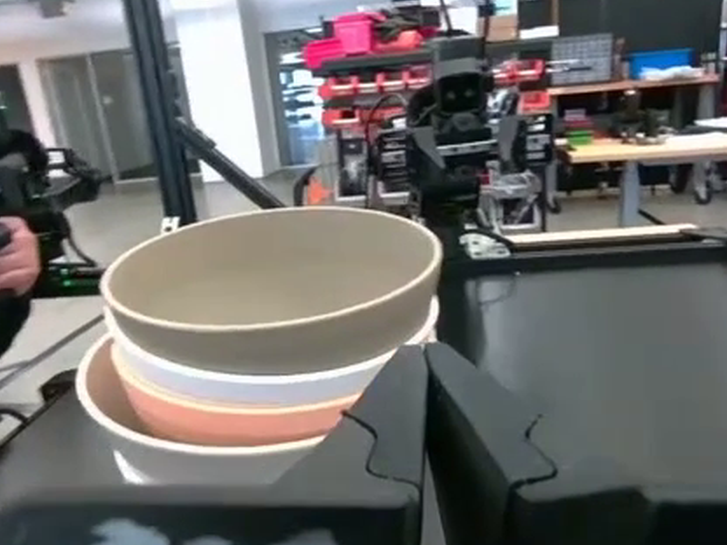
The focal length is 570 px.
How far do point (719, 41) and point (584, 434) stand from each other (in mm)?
4397

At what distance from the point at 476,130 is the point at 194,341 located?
0.452 metres

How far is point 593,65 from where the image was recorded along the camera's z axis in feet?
11.241

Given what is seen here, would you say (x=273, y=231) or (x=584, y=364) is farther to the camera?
(x=584, y=364)

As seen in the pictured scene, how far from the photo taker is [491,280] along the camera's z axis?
70.4 centimetres

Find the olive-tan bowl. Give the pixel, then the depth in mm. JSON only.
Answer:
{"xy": [270, 276], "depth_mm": 319}

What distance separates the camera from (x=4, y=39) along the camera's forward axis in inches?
182.30

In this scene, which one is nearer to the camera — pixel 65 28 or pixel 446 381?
pixel 446 381

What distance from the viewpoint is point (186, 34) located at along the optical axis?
15.953ft

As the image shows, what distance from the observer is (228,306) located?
312 millimetres

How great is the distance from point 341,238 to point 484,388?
0.232 metres

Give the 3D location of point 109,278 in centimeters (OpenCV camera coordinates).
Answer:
(-10.7, 0.3, 23.7)

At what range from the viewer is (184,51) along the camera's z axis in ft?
16.107

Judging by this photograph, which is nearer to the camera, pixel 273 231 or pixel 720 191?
pixel 273 231

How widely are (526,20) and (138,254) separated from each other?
4345 mm

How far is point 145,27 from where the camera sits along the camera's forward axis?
0.695m

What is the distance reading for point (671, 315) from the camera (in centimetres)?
55.4

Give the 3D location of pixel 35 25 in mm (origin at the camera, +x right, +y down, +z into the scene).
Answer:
(-2719, -2051, 4634)
